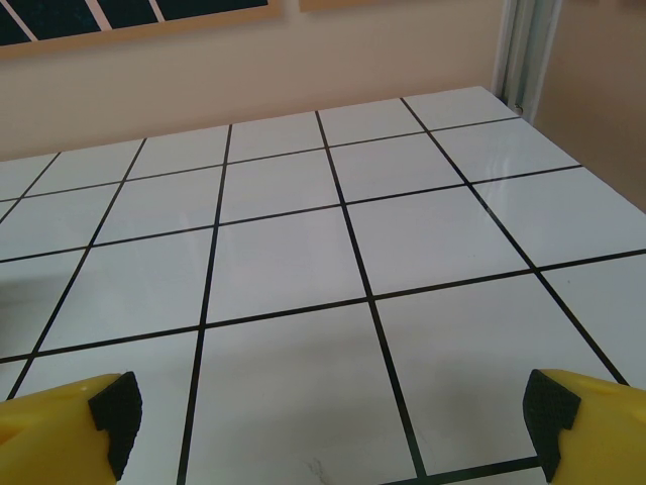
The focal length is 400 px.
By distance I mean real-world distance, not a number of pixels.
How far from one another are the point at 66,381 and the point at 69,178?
10.37 inches

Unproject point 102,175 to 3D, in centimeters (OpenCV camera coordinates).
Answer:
(-22.1, -7.2, 39.8)

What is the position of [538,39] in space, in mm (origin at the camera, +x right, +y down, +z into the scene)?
(230, -220, 419)

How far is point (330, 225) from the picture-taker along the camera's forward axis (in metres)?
0.294

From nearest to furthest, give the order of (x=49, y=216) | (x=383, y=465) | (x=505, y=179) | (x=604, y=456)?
(x=604, y=456) < (x=383, y=465) < (x=505, y=179) < (x=49, y=216)

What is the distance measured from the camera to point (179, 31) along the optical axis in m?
0.409

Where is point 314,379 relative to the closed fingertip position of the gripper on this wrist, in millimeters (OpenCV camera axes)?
(-6, 32, 107)

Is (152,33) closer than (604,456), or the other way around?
(604,456)

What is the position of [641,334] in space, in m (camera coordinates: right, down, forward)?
(0.160, 0.044, 0.198)

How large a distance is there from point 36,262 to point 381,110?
0.355 meters

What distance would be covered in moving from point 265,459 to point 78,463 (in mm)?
115

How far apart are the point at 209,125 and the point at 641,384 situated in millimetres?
449

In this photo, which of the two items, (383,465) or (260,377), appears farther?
(260,377)

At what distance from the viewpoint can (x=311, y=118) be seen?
0.446 meters

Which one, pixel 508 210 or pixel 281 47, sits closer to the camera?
pixel 508 210

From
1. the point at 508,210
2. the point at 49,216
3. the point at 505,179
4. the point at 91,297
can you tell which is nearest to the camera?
the point at 91,297

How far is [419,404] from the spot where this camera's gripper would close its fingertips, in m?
0.108

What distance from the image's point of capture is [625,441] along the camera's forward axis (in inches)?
2.49

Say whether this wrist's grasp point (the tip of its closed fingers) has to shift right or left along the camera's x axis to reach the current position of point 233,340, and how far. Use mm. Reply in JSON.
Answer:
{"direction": "left", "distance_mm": 52}

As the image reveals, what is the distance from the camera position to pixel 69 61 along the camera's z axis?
41.2 cm

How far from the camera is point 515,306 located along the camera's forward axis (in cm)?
22.0

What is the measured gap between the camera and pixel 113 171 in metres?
0.403

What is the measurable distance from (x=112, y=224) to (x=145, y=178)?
0.073 metres

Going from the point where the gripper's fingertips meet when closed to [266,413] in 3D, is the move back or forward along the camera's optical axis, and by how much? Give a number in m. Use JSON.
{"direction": "forward", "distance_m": 0.096}

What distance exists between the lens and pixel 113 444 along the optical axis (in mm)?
83

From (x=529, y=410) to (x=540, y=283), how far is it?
162mm

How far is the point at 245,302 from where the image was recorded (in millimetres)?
245
